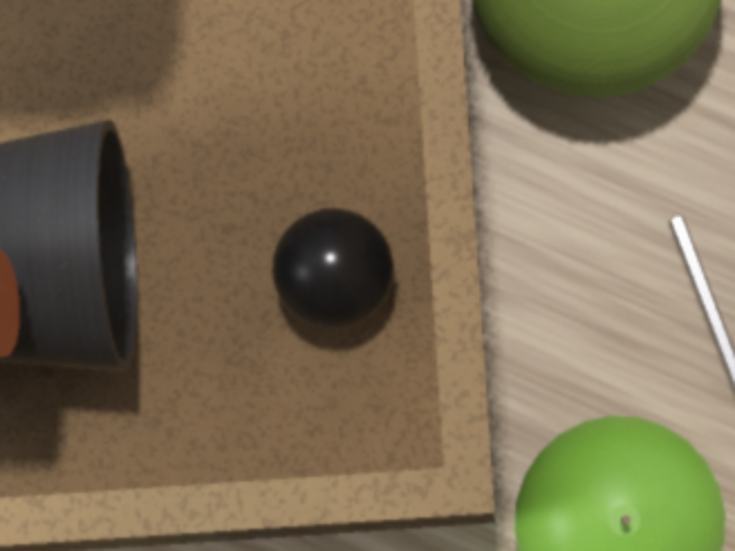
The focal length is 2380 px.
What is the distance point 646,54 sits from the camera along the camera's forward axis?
2.307ft

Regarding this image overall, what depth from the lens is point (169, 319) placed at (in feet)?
2.477

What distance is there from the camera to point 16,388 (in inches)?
29.73

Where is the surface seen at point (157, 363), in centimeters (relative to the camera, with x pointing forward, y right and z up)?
(75.4, -6.6, -2.8)

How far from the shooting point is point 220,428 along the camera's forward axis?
0.750m

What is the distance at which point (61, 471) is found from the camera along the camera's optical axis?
0.751 metres

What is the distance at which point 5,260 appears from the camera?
2.179ft

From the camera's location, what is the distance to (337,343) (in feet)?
2.465

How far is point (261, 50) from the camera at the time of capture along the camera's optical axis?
0.764 m

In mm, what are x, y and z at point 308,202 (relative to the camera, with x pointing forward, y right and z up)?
(757, -19, 23)

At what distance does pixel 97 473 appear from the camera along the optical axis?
2.463 ft
